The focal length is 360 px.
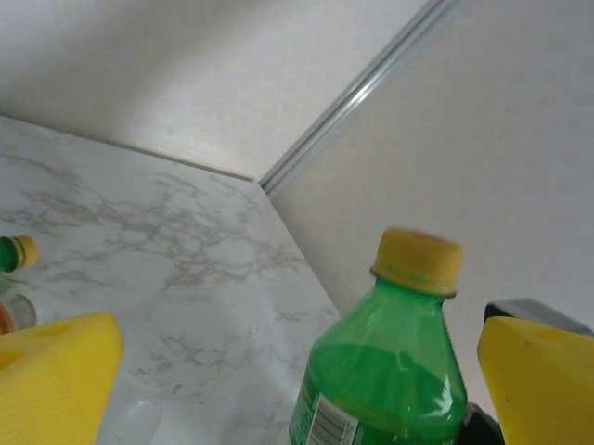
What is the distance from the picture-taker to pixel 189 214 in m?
0.60

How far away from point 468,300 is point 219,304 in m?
0.45

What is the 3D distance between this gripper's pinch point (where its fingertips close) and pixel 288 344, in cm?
48.8

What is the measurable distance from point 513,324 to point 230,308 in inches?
18.48

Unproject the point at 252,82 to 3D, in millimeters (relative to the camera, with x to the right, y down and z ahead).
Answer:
(-76, -244, 641)

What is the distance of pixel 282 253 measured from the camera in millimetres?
735

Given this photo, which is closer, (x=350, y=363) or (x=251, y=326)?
(x=350, y=363)

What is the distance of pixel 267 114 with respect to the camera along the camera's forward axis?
0.73 meters

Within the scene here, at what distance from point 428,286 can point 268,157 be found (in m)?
0.75

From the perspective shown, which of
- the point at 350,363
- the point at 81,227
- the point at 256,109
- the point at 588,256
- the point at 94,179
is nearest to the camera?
the point at 350,363

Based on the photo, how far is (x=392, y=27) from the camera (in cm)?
70.8

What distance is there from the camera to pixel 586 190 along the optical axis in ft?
1.87

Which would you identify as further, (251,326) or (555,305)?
(555,305)

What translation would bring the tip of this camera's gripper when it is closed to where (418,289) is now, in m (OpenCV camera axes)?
(0.043, -0.005, 0.034)

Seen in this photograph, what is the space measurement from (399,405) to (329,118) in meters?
0.76

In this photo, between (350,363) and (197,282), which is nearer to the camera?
(350,363)

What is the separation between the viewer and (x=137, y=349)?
0.38 metres

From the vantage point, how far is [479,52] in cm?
67.7

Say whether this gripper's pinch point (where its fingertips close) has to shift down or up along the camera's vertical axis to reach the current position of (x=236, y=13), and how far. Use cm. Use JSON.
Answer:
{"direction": "up", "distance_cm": 32.7}

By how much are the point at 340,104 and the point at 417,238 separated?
2.401 feet

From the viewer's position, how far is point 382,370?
132 mm

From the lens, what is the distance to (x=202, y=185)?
2.262 feet

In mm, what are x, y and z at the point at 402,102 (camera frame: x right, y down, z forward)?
(223, -248, 756)

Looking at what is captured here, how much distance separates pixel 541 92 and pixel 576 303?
355mm

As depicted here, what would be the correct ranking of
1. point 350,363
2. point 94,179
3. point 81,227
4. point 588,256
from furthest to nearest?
point 588,256 → point 94,179 → point 81,227 → point 350,363

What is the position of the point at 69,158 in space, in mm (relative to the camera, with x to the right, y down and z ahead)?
(-307, -84, 488)

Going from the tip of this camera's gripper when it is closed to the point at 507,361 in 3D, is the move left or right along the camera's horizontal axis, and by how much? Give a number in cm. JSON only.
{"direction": "right", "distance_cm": 4.8}
